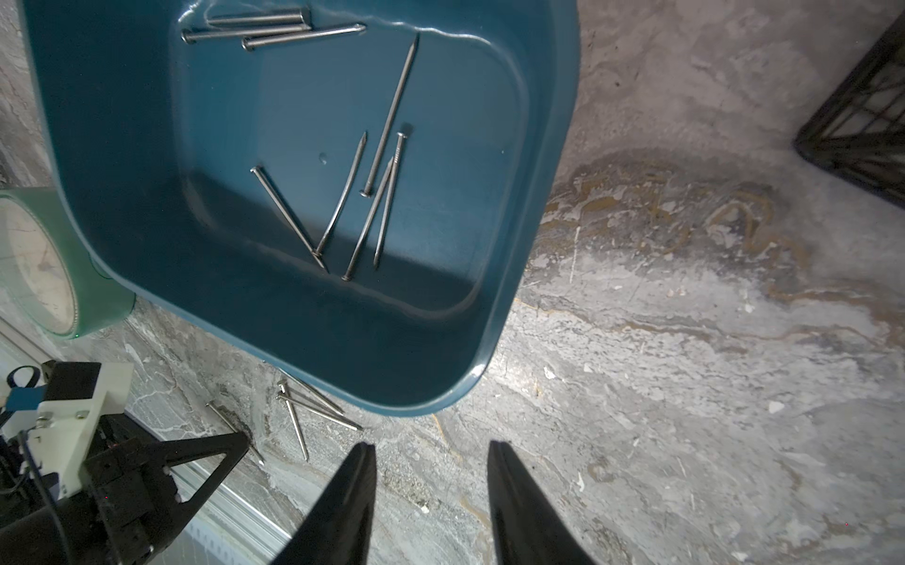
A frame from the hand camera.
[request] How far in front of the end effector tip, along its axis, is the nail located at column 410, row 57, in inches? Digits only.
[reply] 4.0
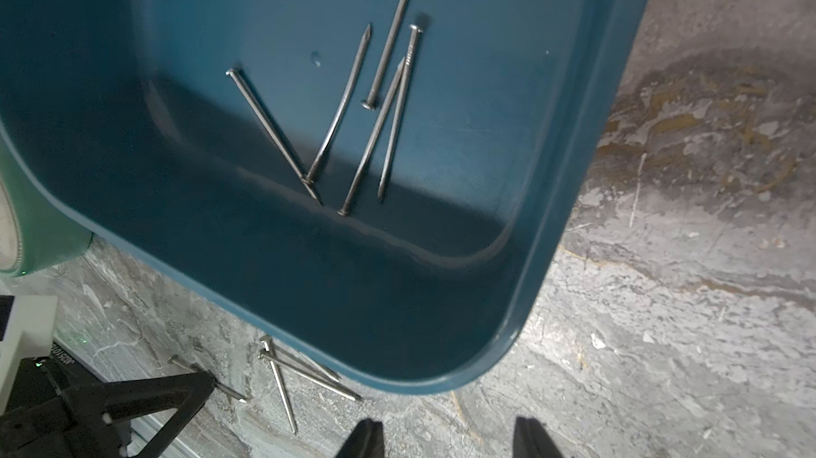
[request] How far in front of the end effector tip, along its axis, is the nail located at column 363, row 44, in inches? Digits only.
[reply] 4.7
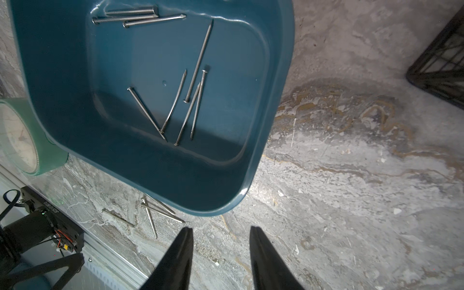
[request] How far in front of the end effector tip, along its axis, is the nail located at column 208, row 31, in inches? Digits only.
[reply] 5.8
